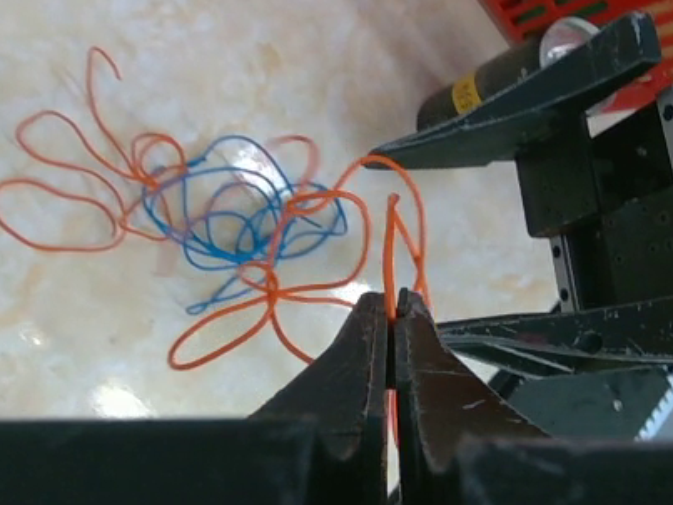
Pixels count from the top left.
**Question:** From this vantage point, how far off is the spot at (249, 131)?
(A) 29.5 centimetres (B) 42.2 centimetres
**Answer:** (B)

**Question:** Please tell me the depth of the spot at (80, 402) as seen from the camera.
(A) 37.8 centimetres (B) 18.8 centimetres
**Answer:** (A)

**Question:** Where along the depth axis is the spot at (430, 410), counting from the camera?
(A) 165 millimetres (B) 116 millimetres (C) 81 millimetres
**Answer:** (C)

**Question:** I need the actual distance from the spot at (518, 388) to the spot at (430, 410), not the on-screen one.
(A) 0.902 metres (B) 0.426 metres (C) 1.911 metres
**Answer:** (B)

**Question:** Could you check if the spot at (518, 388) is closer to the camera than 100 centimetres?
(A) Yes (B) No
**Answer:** (A)

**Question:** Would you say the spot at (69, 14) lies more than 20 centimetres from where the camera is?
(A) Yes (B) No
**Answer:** (A)

